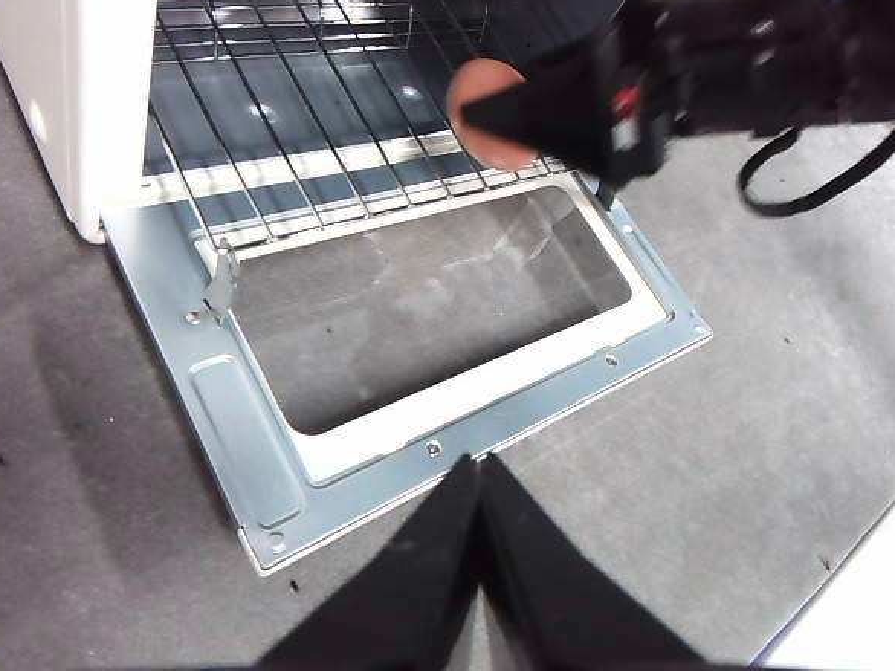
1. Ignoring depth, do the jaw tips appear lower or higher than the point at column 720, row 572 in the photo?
In the photo, the jaw tips appear higher than the point at column 720, row 572.
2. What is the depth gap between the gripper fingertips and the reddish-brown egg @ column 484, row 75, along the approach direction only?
That'd be 24.0 centimeters.
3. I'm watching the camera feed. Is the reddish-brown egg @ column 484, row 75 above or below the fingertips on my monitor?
The reddish-brown egg @ column 484, row 75 appears above the fingertips in the picture.
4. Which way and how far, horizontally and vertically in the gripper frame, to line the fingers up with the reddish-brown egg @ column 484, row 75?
It's 0.1 centimeters to the right and 5.8 centimeters up in the gripper's frame.
